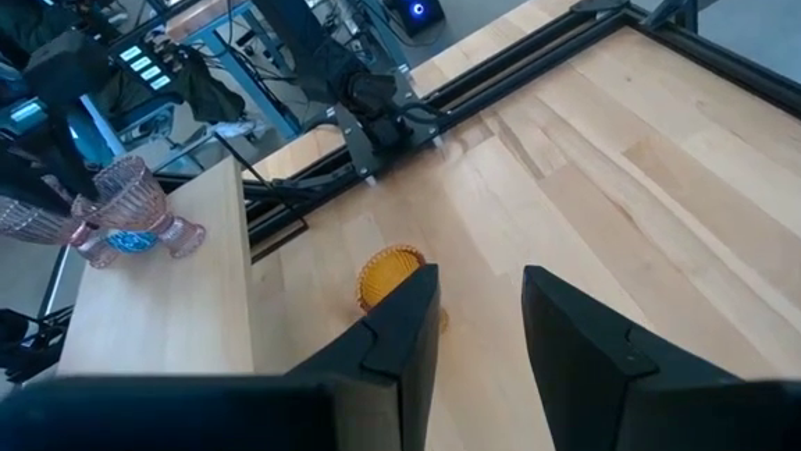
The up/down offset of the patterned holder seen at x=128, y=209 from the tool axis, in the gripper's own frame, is 3.5 in down.
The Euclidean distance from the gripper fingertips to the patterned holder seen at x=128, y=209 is 16.6 in.
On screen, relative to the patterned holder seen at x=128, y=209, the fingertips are lower.
